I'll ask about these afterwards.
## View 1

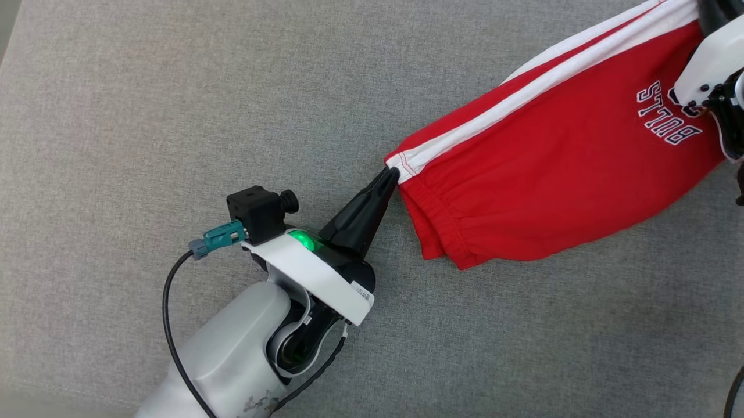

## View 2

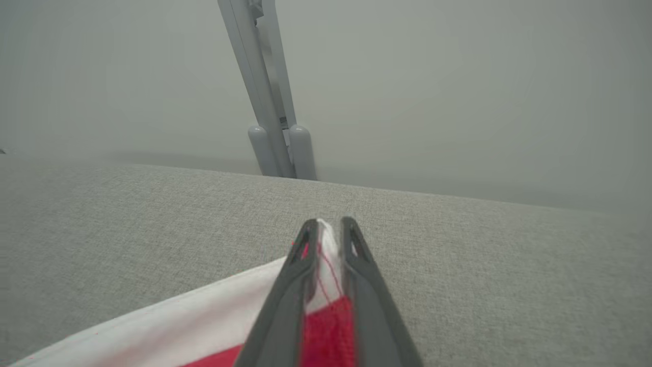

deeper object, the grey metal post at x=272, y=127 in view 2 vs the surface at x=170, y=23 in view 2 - the grey metal post at x=272, y=127 in view 2
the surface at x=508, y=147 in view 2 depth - 348 millimeters
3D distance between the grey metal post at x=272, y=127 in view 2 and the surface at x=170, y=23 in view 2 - 199 millimeters
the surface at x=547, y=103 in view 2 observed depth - 292 millimeters
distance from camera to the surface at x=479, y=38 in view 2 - 265 millimeters
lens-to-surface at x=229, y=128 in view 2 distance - 449 millimeters
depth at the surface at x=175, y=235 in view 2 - 195 millimeters
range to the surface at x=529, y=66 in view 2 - 270 millimeters
